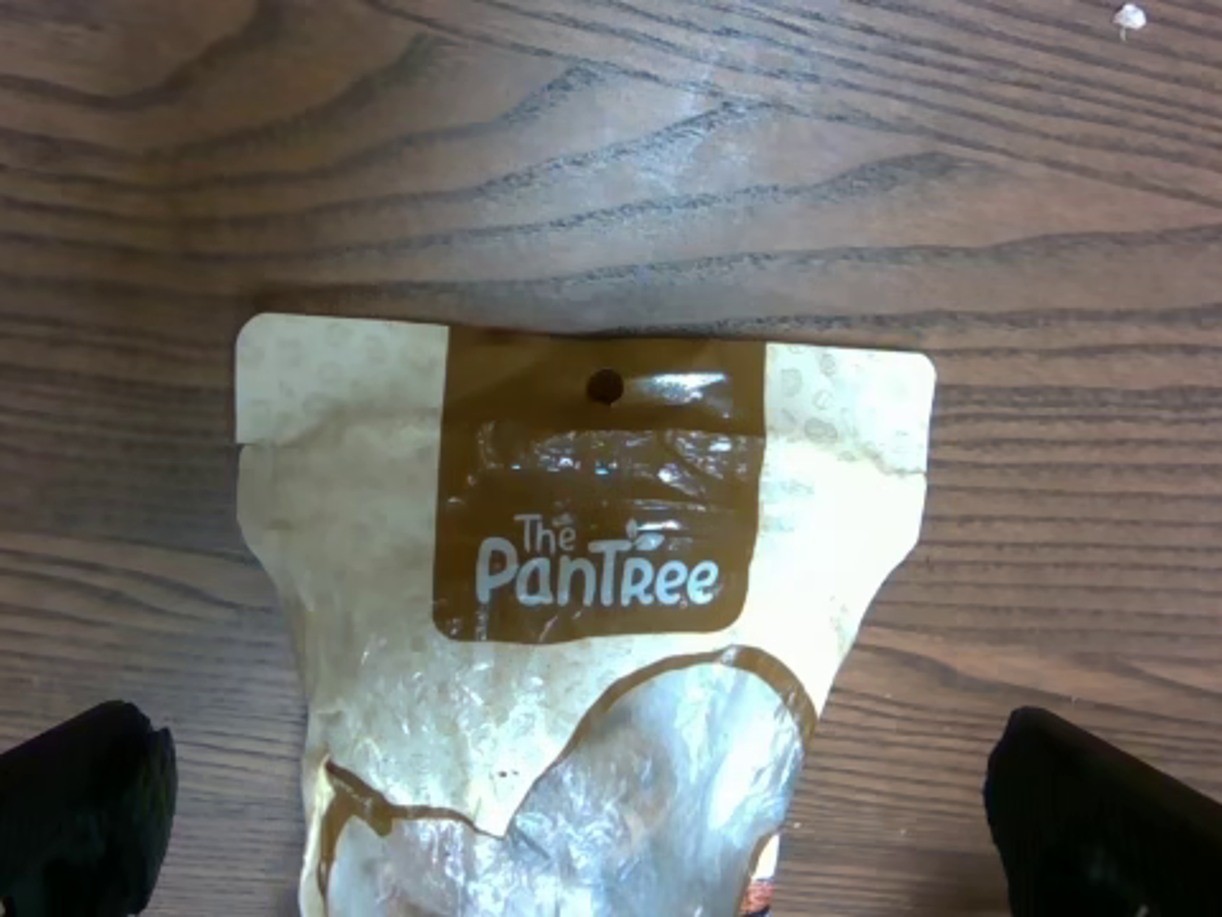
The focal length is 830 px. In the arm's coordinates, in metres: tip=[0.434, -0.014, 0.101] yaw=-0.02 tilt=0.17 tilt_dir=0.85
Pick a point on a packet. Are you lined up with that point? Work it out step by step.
Packet: pixel (581, 531)
Going straight down, the gripper lands at: (507, 498)
Offset right in the image ≈ 0.015 m
Offset up in the image ≈ -0.007 m
Image right, in the arm's axes = (cos(yaw), sin(yaw)) = (cos(-0.02), sin(-0.02)) = (1.000, -0.020)
Image up, in the arm's axes = (-sin(yaw), cos(yaw)) = (0.020, 1.000)
Move = offset right · image right + offset up · image up = 0.015 · (1.000, -0.020) + (-0.007) · (0.020, 1.000) = (0.015, -0.007) m
Goal = tip + move = (0.434, -0.014) + (0.015, -0.007) = (0.449, -0.021) m
Length of the move = √(0.015² + (-0.007)²) = 0.017 m
Lined up (within 0.02 m)? 0.017 < 0.02, so yes
